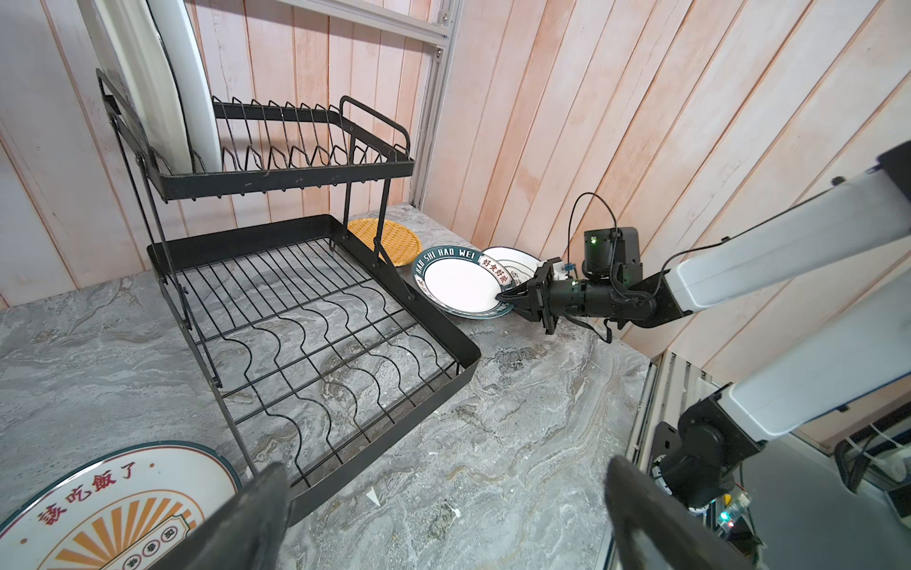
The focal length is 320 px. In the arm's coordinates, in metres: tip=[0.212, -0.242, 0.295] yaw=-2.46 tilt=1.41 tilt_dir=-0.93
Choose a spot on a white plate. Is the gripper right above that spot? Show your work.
White plate: at (125, 507)
Going straight down, the gripper lands: below the picture
Offset right in the picture ≈ -0.235 m
Offset up in the picture ≈ 0.084 m
Picture right, in the arm's axes = (cos(yaw), sin(yaw)) = (cos(-2.46), sin(-2.46)) = (-0.777, -0.630)
Picture up, in the arm's axes = (-sin(yaw), cos(yaw)) = (0.630, -0.777)
Move = offset right × picture right + offset up × picture up = -0.235 × (-0.777, -0.630) + 0.084 × (0.630, -0.777) = (0.236, 0.083) m
New position = tip + move = (0.212, -0.242) + (0.236, 0.083) = (0.448, -0.159) m
Length of the move = √(0.236² + 0.083²) = 0.250 m
Lined up (within 0.02 m)? 0.250 ≥ 0.02, so no
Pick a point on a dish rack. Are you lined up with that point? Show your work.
Dish rack: at (330, 357)
Going straight down, the gripper lands: below the picture
Offset right in the picture ≈ -0.107 m
Offset up in the picture ≈ 0.280 m
Picture right, in the arm's axes = (cos(yaw), sin(yaw)) = (cos(-2.46), sin(-2.46)) = (-0.777, -0.630)
Picture up, in the arm's axes = (-sin(yaw), cos(yaw)) = (0.630, -0.777)
Move = offset right × picture right + offset up × picture up = -0.107 × (-0.777, -0.630) + 0.280 × (0.630, -0.777) = (0.260, -0.150) m
New position = tip + move = (0.212, -0.242) + (0.260, -0.150) = (0.472, -0.392) m
Length of the move = √(0.260² + (-0.150)²) = 0.300 m
Lined up (within 0.02 m)? 0.300 ≥ 0.02, so no
